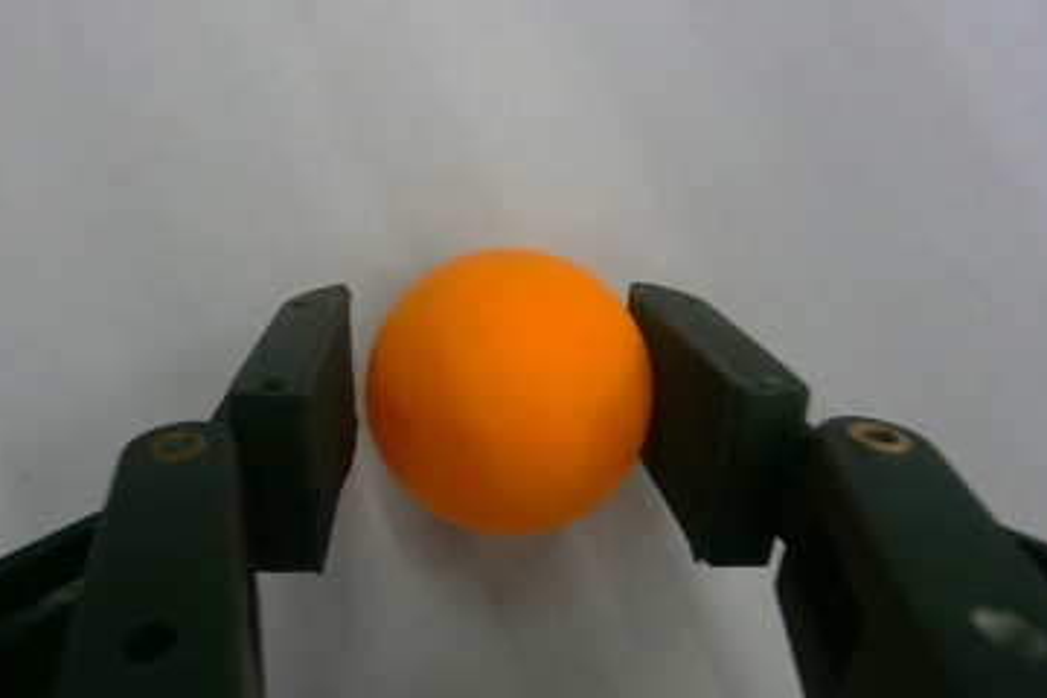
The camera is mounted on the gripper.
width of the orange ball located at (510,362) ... 3.8 centimeters
